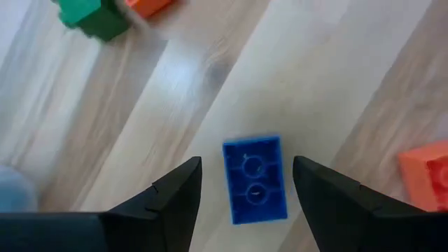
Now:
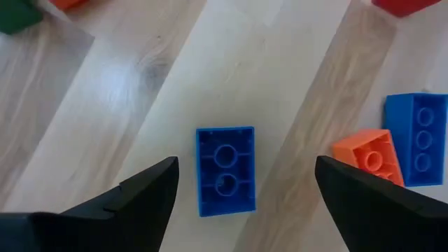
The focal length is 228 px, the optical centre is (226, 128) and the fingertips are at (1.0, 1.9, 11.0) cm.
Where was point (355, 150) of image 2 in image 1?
[430, 163]
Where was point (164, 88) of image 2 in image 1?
[223, 89]
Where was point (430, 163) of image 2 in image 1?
out of view
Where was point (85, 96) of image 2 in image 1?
[157, 94]
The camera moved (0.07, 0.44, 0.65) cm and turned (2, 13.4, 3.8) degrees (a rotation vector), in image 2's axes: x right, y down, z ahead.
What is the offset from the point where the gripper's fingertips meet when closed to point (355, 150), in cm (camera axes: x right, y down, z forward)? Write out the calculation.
Same point in image 1: (430, 163)
Lens distortion: small
Without the rotation = (430, 163) rotated by (-2, -13.4, -3.8) degrees = (352, 155)
Shift in y = 155 - 150 = 5 px, too small to triangulate
Depth ≈ 15.5 cm
Right of the camera = (x - centre x) * depth / focal length = (355 - 226) * 15.5 / 228 = 8.8 cm
Down from the camera = (y - centre y) * depth / focal length = (150 - 128) * 15.5 / 228 = 1.5 cm
Offset = (right, down, depth) - fingertips = (8.8, 1.5, 15.5) - (1.0, 1.9, 11.0) = (7.8, -0.4, 4.5) cm
Would closing now pinch that exact spot? no
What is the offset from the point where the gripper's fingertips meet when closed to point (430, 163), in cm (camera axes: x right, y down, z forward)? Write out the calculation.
Same point in image 1: out of view, so can't triangulate
Depth ≈ 15.6 cm
Right of the camera ≈ 14.2 cm
Down from the camera ≈ 2.4 cm
Offset = (right, down, depth) - fingertips = (14.2, 2.4, 15.6) - (1.0, 1.9, 11.0) = (13.2, 0.5, 4.6) cm
Would closing now pinch that exact spot? no
